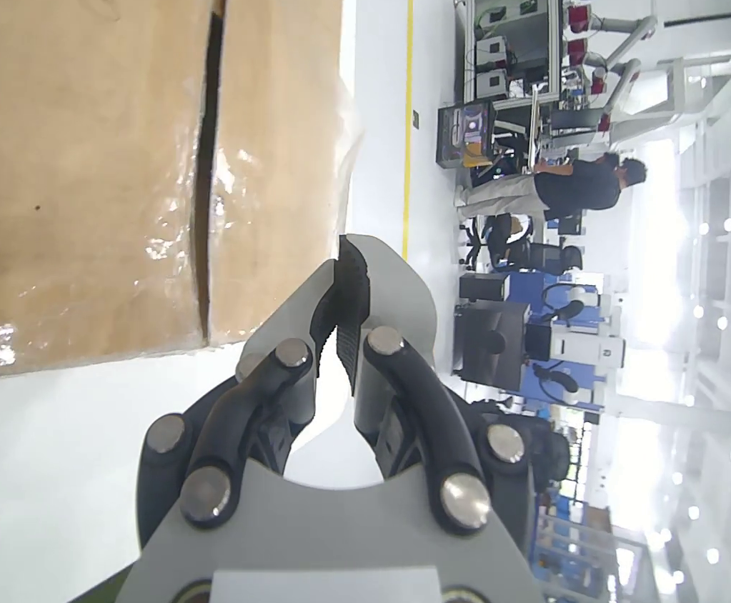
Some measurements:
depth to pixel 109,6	0.4 feet
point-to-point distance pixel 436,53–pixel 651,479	21.2 feet
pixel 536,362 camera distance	12.1 feet
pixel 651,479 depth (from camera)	17.1 feet
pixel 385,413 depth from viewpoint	0.3 feet
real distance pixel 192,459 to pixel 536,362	13.4 feet
